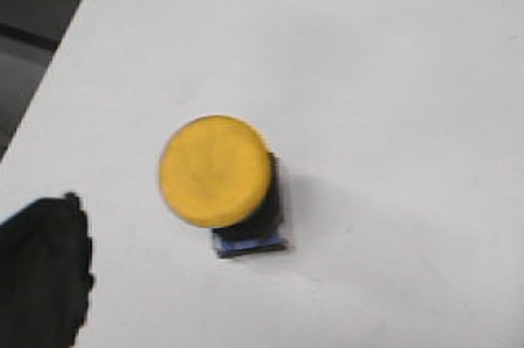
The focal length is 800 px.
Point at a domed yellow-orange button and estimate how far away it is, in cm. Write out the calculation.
Position in the image: (214, 166)
Endpoints: (216, 115), (216, 227)
Apparent span = 227 − 115 = 112 px
Actual span ≈ 3.7 cm
Depth = focal length × actual span / apparent span = 800 × 3.7 / 112 = 26.4 cm
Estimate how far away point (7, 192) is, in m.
0.348
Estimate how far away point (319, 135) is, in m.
0.345
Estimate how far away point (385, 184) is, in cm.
33.3
